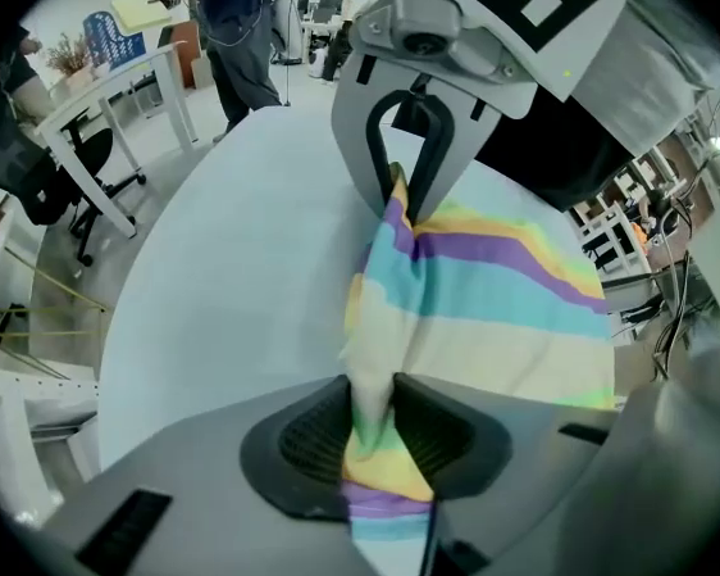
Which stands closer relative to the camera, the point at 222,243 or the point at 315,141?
the point at 222,243

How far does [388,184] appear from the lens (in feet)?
0.390

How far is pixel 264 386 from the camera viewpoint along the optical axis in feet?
0.327

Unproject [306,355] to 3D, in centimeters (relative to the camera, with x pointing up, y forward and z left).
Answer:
(-4.1, 11.1, 3.2)

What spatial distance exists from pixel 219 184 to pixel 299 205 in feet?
0.270

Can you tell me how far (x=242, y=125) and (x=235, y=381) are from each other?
291 millimetres

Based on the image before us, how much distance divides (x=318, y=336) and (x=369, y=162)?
112mm

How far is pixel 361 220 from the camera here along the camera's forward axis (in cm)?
15.9

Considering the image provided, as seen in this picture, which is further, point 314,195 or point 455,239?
point 314,195

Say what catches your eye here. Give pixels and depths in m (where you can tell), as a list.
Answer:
- black office chair (33,167)
- white desk (110,81)
- person (242,37)
- pale blue table (214,291): 0.111 m

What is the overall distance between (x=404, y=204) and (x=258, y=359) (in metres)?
0.136

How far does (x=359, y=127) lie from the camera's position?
0.288ft

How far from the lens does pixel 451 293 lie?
12.8 cm

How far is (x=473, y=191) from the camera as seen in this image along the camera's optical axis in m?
0.205

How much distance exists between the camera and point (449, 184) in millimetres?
109

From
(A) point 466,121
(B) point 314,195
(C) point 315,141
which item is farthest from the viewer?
(C) point 315,141

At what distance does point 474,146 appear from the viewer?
0.291 ft

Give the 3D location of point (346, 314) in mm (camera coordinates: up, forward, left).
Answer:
(-18, 124, 9)
